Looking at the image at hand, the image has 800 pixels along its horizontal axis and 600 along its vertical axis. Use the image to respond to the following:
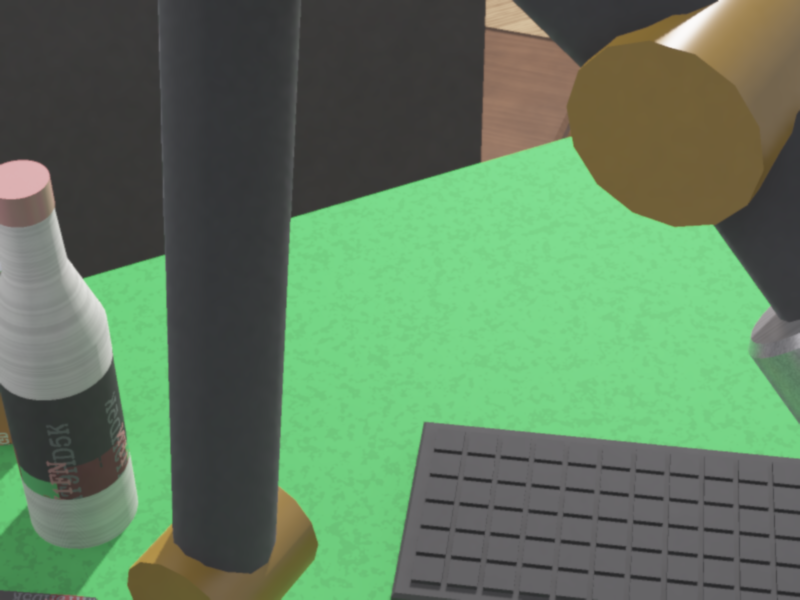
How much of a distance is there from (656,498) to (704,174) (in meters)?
0.47

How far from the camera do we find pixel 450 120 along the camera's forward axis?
5.100 feet

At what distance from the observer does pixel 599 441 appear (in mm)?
928

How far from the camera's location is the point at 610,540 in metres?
0.87

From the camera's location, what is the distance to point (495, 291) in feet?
3.44

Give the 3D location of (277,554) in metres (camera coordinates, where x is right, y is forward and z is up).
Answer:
(-0.054, 0.716, -0.113)

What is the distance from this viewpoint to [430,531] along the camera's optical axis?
0.87 m

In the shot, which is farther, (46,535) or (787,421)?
(787,421)

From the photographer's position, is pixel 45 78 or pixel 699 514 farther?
pixel 45 78

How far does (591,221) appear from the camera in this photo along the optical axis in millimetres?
1102

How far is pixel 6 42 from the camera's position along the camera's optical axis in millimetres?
1298

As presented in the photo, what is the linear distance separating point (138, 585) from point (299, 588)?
0.17 metres

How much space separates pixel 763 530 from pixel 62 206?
2.505ft

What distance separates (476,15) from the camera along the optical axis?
1.49m

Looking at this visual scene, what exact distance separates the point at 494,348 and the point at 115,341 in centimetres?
23.7

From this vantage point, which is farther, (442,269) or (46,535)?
(442,269)

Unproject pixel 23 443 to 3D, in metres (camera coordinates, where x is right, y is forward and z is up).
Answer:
(-0.196, 0.842, -0.075)
